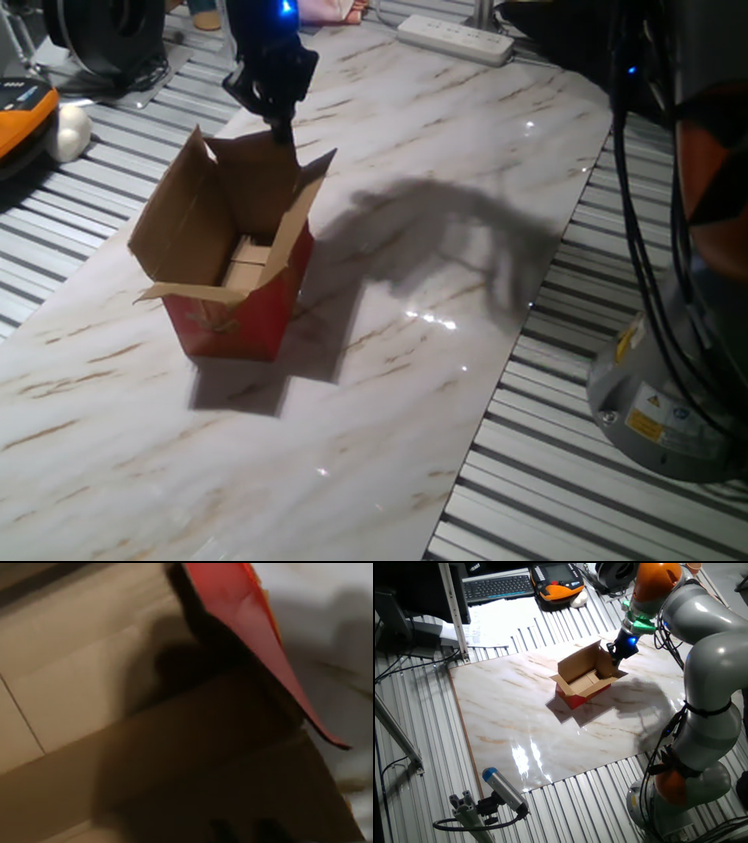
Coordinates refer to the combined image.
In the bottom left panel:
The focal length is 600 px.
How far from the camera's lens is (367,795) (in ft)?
1.494

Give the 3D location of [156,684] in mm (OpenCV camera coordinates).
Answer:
(-21, -13, 413)

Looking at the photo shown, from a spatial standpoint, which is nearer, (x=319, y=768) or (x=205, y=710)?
(x=319, y=768)

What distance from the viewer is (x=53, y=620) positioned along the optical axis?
0.394 metres

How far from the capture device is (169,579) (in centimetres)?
39.3

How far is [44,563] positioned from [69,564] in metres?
0.050

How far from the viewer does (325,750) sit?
443mm

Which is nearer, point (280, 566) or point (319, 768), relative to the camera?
point (319, 768)

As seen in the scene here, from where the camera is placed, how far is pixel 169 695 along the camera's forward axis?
0.416 metres

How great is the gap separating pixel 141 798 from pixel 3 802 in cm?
12.1

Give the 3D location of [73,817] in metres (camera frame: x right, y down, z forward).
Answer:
(-0.056, 0.056, 0.293)

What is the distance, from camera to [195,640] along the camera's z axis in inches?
16.02

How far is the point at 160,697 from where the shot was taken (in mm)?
416

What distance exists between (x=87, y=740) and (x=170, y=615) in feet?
0.336

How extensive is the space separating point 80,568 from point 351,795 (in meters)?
0.255

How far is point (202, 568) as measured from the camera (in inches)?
8.57

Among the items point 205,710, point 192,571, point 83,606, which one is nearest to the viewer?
point 192,571
